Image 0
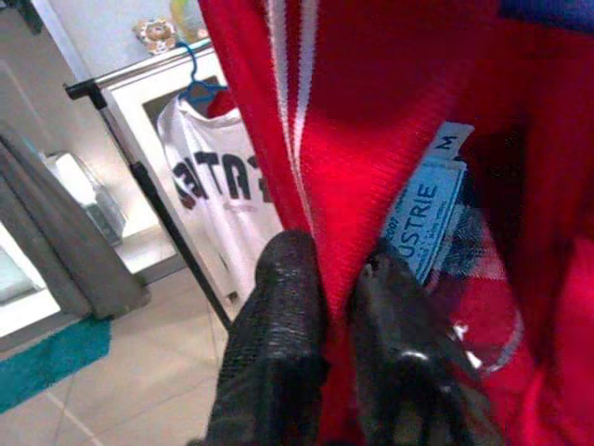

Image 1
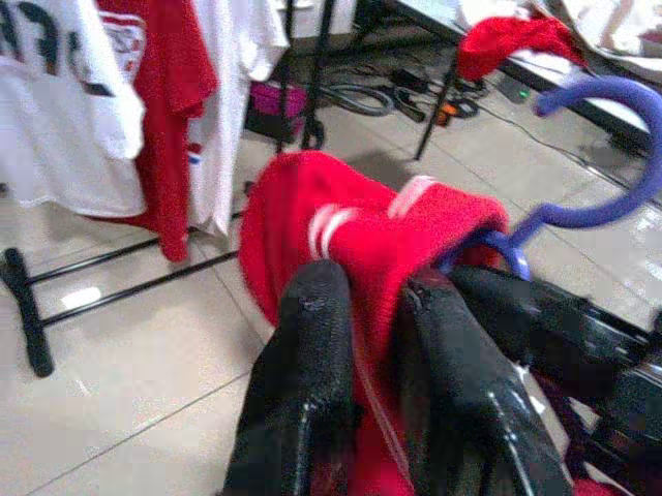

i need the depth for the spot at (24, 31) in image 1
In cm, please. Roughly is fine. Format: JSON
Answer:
{"estimate_cm": 56}
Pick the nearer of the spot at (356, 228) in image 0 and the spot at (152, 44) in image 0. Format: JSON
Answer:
{"estimate": "spot at (356, 228) in image 0"}
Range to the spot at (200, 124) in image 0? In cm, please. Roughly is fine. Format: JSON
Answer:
{"estimate_cm": 73}
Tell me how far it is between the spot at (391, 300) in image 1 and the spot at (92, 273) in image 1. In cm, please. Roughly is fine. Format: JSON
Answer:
{"estimate_cm": 115}
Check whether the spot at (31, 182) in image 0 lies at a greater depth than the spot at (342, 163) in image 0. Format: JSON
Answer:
{"estimate": true}
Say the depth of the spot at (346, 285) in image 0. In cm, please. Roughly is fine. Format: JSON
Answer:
{"estimate_cm": 7}
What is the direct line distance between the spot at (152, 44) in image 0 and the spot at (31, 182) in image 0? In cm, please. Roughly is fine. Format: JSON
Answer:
{"estimate_cm": 62}
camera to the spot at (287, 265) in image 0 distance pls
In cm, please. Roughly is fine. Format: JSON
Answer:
{"estimate_cm": 7}
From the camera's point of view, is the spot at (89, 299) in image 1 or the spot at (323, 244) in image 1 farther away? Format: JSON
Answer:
{"estimate": "spot at (89, 299) in image 1"}
